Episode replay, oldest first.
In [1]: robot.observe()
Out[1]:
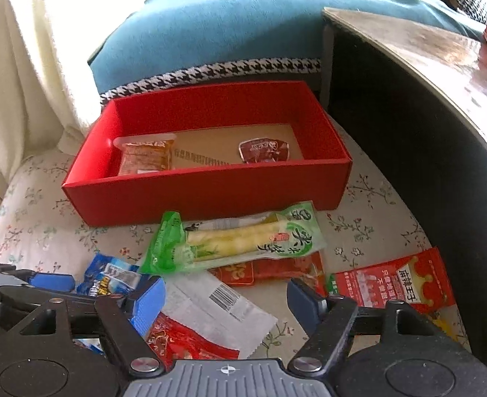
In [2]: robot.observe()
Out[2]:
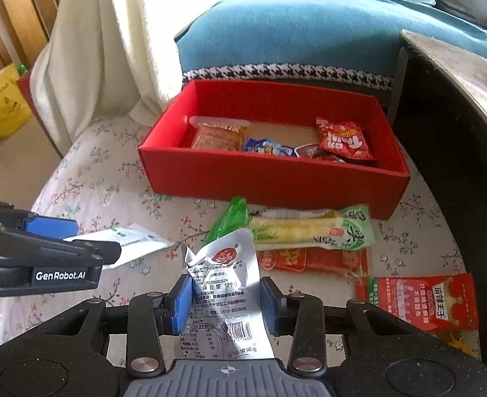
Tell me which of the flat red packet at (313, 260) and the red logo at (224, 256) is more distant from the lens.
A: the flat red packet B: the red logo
A

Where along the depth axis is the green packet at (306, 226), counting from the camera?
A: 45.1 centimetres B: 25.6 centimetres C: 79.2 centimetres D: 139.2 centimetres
B

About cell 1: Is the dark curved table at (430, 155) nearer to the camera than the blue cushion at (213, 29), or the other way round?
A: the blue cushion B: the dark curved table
B

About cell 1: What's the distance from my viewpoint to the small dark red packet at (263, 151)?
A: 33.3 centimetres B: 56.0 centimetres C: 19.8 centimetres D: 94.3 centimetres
A

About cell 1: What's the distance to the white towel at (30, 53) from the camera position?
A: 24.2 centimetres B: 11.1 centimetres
A

